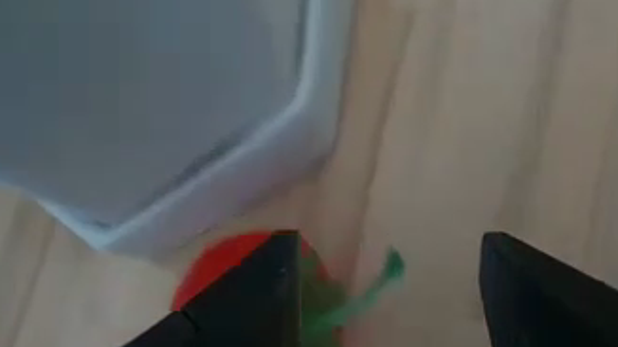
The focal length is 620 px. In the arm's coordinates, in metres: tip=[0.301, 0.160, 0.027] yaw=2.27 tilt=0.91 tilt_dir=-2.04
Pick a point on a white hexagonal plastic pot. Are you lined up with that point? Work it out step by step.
White hexagonal plastic pot: pixel (67, 18)
Where the gripper would land, going straight down: (456, 308)
Gap right in the image ≈ -0.039 m
Gap up in the image ≈ 0.036 m
Image right, in the arm's axes = (cos(yaw), sin(yaw)) = (cos(2.27), sin(2.27)) = (-0.644, 0.765)
Image up, in the arm's axes = (-sin(yaw), cos(yaw)) = (-0.765, -0.644)
Move = gap right * image right + gap up * image up = -0.039 * (-0.644, 0.765) + 0.036 * (-0.765, -0.644) = (-0.002, -0.053) m
Goal = tip + move = (0.301, 0.160) + (-0.002, -0.053) = (0.299, 0.107) m
Distance to move = sqrt((-0.002)^2 + (-0.053)^2) = 0.053 m
Lined up (within 0.02 m)? 0.053 >= 0.02, so no
